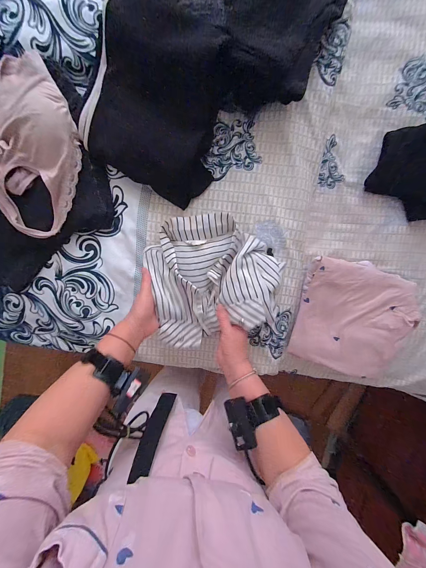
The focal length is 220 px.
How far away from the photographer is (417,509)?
2.764 ft

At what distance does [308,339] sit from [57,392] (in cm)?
51.2

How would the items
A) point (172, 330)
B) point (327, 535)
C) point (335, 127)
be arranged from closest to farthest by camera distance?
1. point (327, 535)
2. point (172, 330)
3. point (335, 127)

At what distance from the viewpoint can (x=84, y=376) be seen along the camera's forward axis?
322 mm

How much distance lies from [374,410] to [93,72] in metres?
1.470

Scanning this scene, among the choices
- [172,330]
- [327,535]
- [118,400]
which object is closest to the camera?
[327,535]

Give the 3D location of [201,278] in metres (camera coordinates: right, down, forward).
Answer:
(-0.023, -0.012, 0.450)

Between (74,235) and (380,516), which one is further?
(380,516)

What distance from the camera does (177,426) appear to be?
0.384 m

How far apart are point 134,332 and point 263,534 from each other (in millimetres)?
301

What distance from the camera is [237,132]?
482 millimetres

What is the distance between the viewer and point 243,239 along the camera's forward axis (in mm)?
458

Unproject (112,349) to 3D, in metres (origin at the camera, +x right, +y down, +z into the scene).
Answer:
(-0.162, 0.106, 0.356)

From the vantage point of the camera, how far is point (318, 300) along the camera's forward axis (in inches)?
20.92

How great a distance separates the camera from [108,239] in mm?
490

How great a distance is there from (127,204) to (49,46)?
32.1 centimetres

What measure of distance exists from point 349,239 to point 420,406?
746 millimetres

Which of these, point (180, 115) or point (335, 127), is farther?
point (335, 127)

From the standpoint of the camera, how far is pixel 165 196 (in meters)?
0.494

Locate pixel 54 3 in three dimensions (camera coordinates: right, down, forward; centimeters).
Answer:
(-30.3, -53.9, 42.3)

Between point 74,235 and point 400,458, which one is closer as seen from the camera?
point 74,235

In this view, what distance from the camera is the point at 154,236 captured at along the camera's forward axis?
496 mm

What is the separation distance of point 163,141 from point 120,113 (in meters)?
0.092
